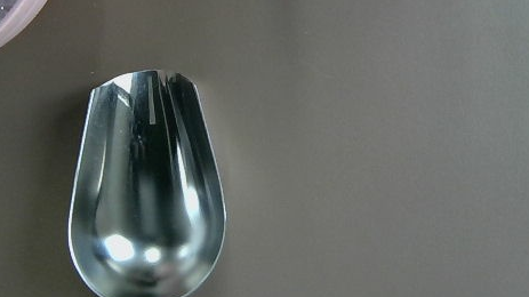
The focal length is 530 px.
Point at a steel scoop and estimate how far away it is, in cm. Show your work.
Position in the image: (146, 209)
Edges: (72, 196), (224, 218)
Apparent size = sqrt((224 - 72)**2 + (218 - 196)**2) = 154 px
True size ~ 9.6 cm
Depth = focal length * true size / apparent size = 530 * 9.6 / 154 = 33.0 cm
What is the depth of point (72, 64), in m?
0.364
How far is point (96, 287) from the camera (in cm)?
31.5
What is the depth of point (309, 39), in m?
0.361
